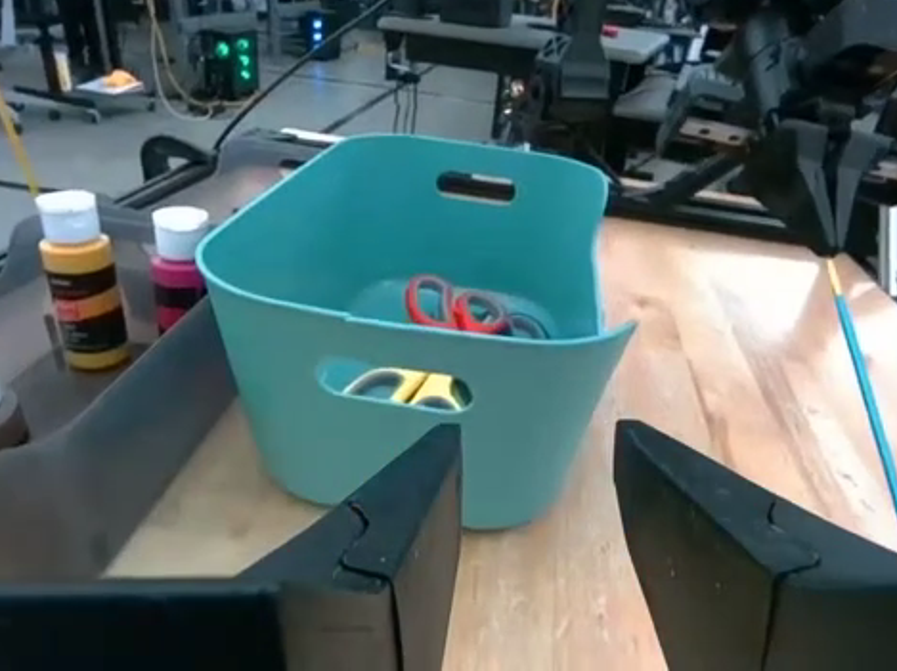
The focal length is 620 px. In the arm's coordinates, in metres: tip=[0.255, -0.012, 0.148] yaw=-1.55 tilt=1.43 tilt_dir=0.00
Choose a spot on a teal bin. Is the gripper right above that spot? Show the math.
Teal bin: at (299, 396)
Where the gripper would land: below the picture
Offset right in the picture ≈ -0.071 m
Offset up in the picture ≈ 0.117 m
Picture right, in the arm's axes = (cos(yaw), sin(yaw)) = (cos(-1.55), sin(-1.55)) = (0.021, -1.000)
Picture up, in the arm's axes = (-sin(yaw), cos(yaw)) = (1.000, 0.021)
Move = offset right · picture right + offset up · picture up = -0.071 · (0.021, -1.000) + 0.117 · (1.000, 0.021) = (0.116, 0.073) m
Target = tip + move = (0.255, -0.012) + (0.116, 0.073) = (0.371, 0.061) m
Length of the move = √(0.116² + 0.073²) = 0.137 m
Lined up (within 0.02 m)? 0.137 ≥ 0.02, so no
